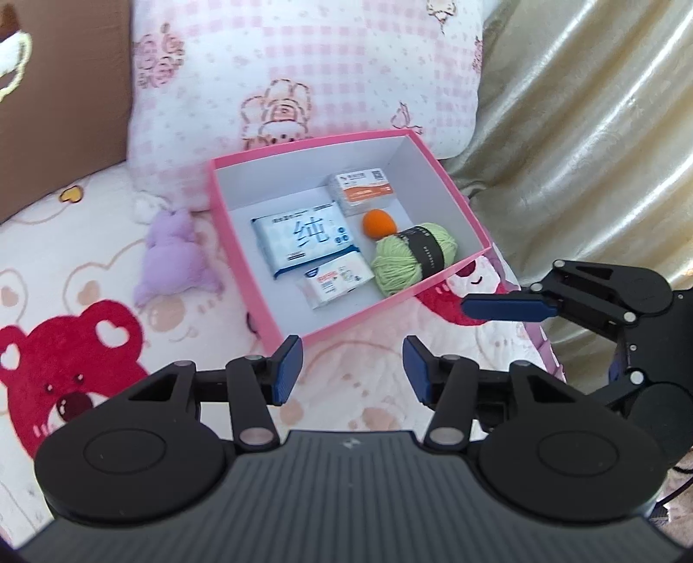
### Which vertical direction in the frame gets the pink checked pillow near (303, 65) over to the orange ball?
down

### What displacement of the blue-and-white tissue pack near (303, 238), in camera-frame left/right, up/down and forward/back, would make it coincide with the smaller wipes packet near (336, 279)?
right 4.1 cm; down 5.0 cm; back 1.0 cm

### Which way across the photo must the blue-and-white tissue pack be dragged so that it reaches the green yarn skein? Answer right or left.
right

